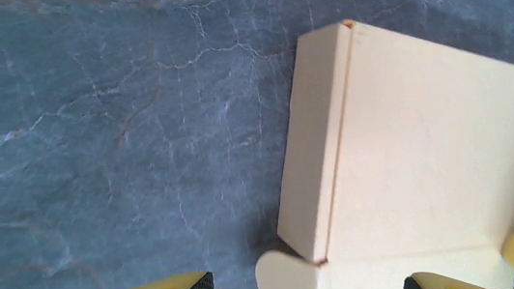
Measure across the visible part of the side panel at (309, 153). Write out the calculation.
True size ≈ 10.2 cm
Edges: (298, 253), (325, 27)
Size in pixels = √((325 − 298)² + (253 − 27)²) = 228 px
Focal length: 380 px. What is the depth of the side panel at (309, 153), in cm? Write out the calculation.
Distance from the camera = focal length × true size / size in pixels = 380 × 10.2 / 228 = 17.0 cm
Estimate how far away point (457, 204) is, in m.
0.20
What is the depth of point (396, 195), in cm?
17.9
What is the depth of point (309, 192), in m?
0.17
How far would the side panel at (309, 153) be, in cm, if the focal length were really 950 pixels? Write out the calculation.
Distance from the camera = focal length × true size / size in pixels = 950 × 10.2 / 228 = 42.5 cm
